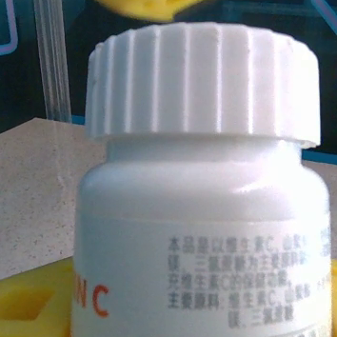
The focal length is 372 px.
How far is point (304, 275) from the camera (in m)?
0.05
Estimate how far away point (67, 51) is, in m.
0.76
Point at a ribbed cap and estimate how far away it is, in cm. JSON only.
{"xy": [202, 79], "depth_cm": 4.8}
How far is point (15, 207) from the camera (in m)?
0.46
